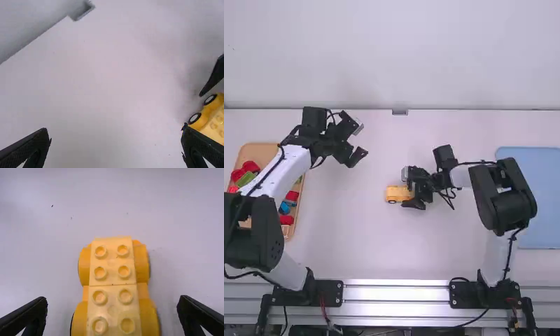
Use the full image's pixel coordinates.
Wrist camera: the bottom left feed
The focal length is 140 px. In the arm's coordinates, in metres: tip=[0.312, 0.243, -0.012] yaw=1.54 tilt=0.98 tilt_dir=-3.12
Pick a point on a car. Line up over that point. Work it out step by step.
Car: at (113, 283)
Where the gripper would land: (113, 303)
Offset right in the picture ≈ 0.002 m
Offset up in the picture ≈ 0.011 m
Picture right, in the arm's axes = (cos(yaw), sin(yaw)) = (cos(1.54), sin(1.54)) = (0.031, 1.000)
Picture up, in the arm's axes = (-sin(yaw), cos(yaw)) = (-1.000, 0.031)
Move = offset right × picture right + offset up × picture up = 0.002 × (0.031, 1.000) + 0.011 × (-1.000, 0.031) = (-0.011, 0.002) m
Goal = tip + move = (0.312, 0.243) + (-0.011, 0.002) = (0.301, 0.245) m
Length of the move = √((-0.011)² + 0.002²) = 0.011 m
Lined up already (within 0.02 m)? 0.011 < 0.02, so yes
